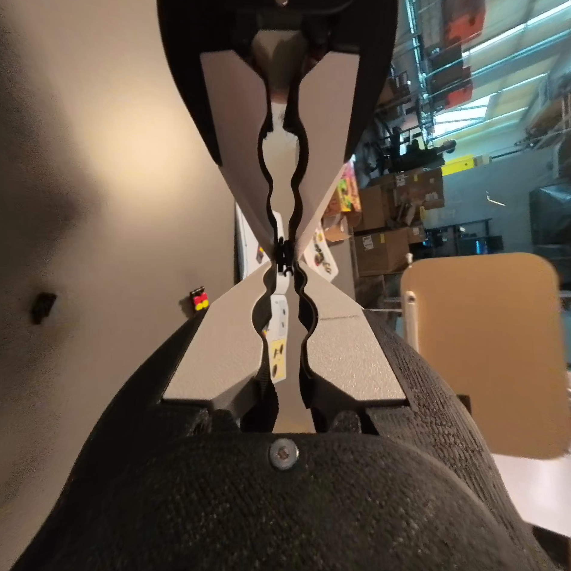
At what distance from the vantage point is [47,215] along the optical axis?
172mm

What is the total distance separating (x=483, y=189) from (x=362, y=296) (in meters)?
3.686

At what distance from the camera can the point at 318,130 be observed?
11.2 cm

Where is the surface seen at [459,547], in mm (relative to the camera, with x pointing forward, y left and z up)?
(39, -28, -42)

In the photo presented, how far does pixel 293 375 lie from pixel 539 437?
0.414m

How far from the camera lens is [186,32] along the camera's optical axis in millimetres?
92

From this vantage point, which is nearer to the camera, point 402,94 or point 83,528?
point 83,528

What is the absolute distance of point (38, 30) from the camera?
0.568 ft

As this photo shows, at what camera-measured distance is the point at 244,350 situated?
0.079m

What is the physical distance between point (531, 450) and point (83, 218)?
680mm

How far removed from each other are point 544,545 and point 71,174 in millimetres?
7154

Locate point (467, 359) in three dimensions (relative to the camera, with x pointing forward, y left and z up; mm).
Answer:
(432, -327, -133)

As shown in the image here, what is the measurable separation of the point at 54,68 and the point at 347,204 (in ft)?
1.533

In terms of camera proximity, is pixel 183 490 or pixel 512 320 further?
pixel 512 320

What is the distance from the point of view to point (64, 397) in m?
0.173

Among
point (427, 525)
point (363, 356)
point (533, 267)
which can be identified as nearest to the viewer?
point (427, 525)

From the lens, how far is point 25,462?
0.155 meters

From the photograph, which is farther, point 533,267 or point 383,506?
point 533,267

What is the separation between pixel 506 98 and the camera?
4.452m

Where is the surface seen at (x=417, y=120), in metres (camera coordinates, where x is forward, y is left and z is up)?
(4.160, -2.281, 2.845)

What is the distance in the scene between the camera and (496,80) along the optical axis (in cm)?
428.4

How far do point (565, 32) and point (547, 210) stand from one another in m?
2.639

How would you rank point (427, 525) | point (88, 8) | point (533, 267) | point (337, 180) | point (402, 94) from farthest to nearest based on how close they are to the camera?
point (402, 94) > point (533, 267) > point (88, 8) > point (337, 180) > point (427, 525)
